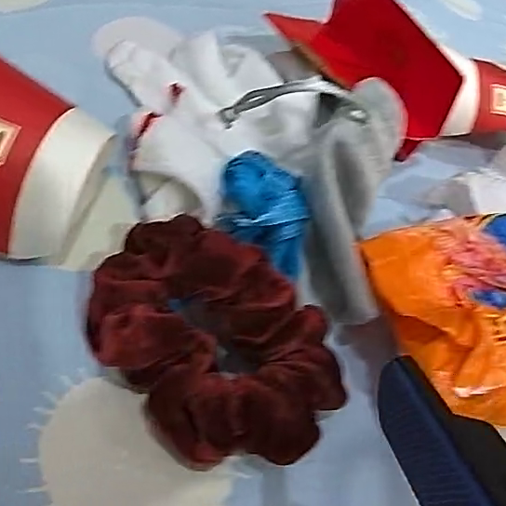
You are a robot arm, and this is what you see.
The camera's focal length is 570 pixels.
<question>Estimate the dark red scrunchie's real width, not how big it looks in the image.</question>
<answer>59 mm</answer>
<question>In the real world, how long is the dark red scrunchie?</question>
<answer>86 mm</answer>
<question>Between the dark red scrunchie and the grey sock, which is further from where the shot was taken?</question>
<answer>the grey sock</answer>
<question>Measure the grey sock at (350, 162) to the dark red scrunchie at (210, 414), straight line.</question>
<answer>98 mm</answer>
